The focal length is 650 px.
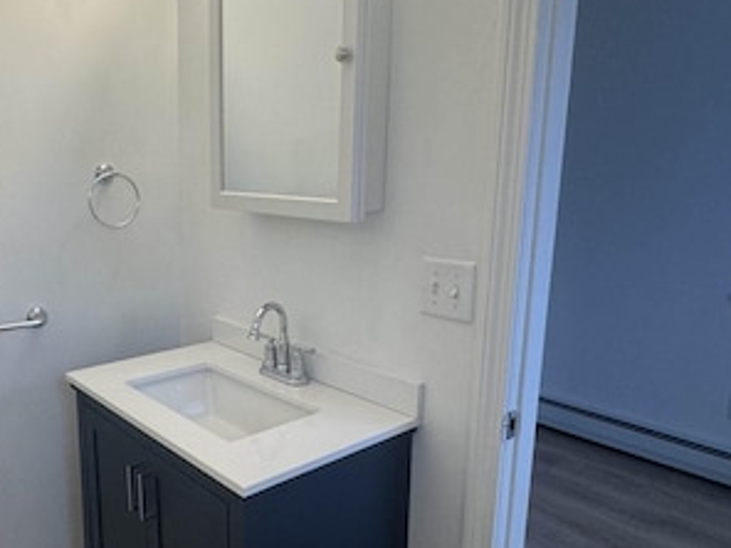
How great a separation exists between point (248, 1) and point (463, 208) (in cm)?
76

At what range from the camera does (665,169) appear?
3296 millimetres

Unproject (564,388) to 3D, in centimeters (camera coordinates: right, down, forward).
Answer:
(99, 61, 370)

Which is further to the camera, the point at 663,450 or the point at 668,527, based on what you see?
the point at 663,450

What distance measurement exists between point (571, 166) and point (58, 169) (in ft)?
8.69

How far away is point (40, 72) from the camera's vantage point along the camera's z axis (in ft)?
5.33

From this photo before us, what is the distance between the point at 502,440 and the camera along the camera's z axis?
135 cm

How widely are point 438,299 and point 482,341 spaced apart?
130mm

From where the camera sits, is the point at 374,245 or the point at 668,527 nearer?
the point at 374,245

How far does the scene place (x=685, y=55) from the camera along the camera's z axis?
3.20m

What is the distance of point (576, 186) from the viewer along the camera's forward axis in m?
3.57

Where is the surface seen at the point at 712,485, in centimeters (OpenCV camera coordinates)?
(148, 94, 324)

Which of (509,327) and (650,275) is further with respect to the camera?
(650,275)

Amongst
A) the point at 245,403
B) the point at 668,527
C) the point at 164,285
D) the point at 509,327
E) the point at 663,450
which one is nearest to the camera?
the point at 509,327

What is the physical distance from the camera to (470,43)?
4.34 ft

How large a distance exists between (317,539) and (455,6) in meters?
1.09

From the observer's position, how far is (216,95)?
170 centimetres

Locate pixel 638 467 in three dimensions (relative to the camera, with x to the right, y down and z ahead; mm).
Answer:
(1227, 914, 3367)

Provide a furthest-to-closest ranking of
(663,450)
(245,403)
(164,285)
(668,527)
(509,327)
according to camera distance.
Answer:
(663,450)
(668,527)
(164,285)
(245,403)
(509,327)

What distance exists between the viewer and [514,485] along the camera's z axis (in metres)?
1.41

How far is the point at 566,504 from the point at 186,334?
1822 millimetres

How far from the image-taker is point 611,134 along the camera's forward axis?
345cm

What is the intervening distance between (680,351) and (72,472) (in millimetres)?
2726
